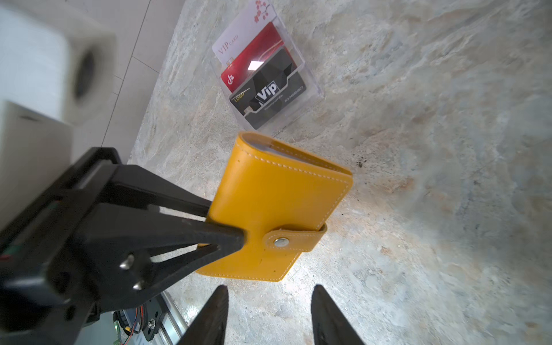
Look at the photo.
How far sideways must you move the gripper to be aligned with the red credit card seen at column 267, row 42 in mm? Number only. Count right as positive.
+4
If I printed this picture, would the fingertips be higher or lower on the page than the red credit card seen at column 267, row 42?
lower
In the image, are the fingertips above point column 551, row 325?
yes
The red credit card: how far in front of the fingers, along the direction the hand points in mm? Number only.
212
